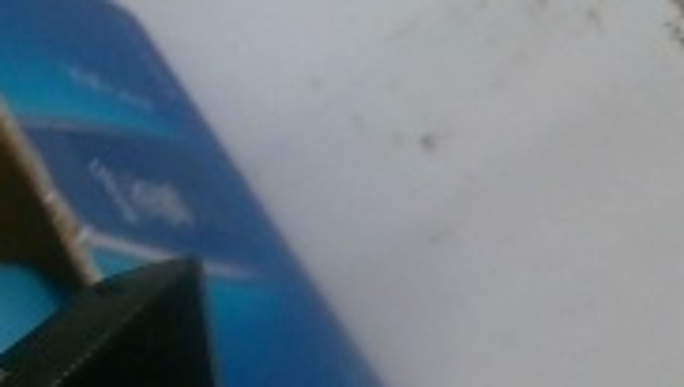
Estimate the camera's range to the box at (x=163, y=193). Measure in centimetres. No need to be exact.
Approximately 29 cm.
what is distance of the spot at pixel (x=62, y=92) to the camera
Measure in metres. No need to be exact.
The depth is 0.27 m.
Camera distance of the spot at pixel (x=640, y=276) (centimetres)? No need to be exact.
That's 33 cm.
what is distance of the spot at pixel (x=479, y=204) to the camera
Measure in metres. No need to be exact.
That's 0.35 m.
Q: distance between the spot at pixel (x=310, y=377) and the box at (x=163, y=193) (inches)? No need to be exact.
3 in
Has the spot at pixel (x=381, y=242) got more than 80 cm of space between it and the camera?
No.
